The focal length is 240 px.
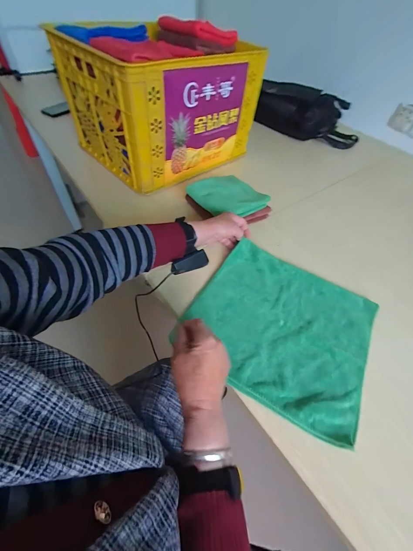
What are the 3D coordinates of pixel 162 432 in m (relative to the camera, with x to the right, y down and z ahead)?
(-0.080, 0.288, 0.448)

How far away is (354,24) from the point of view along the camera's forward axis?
41.45 inches

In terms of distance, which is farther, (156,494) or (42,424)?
(156,494)

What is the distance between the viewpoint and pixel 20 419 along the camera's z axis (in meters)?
0.166

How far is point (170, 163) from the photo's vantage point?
0.692m

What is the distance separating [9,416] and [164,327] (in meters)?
0.422

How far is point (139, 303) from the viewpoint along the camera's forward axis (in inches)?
21.90

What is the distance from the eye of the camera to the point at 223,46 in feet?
2.517

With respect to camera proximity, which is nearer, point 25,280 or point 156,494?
point 156,494

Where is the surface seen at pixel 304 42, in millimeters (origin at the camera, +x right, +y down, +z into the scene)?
(454, -1077, 1127)

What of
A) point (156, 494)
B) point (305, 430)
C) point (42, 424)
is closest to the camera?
point (42, 424)

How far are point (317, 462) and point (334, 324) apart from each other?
233 millimetres

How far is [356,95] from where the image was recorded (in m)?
1.324

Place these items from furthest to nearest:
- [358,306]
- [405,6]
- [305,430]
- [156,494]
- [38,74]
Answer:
[38,74] → [405,6] → [358,306] → [305,430] → [156,494]

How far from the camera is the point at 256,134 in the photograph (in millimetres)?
1114

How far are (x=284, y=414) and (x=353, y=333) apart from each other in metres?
0.215

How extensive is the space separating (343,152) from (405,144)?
31.3 cm

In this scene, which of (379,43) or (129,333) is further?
(379,43)

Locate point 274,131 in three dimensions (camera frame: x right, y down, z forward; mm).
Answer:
(307, -649, 1098)

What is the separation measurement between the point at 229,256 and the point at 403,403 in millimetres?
409

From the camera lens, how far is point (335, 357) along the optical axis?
1.409 feet

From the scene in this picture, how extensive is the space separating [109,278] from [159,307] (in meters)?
0.214

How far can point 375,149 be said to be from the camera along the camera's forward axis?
1094mm
